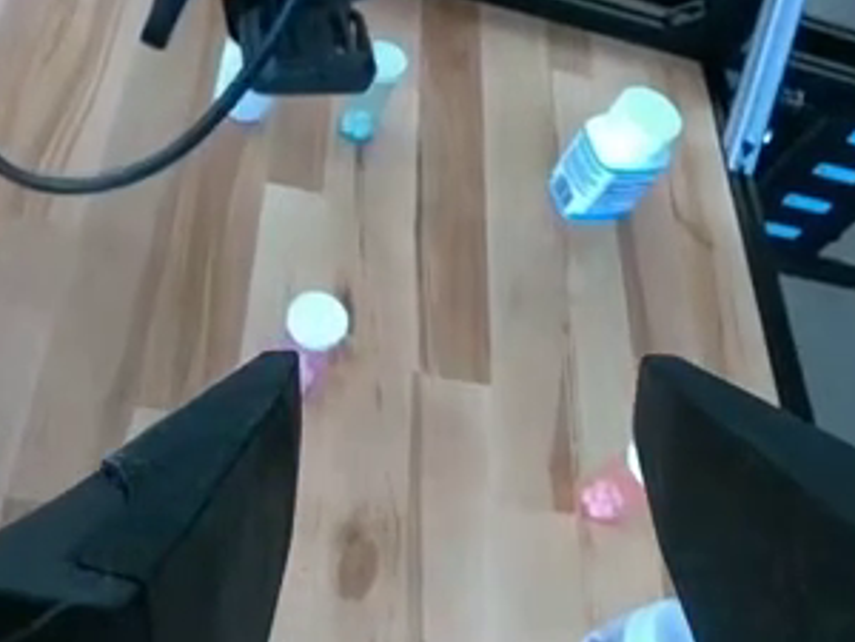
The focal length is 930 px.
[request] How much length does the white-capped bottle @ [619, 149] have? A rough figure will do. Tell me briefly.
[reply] The object referred to as the white-capped bottle @ [619, 149] is roughly 4 inches long.
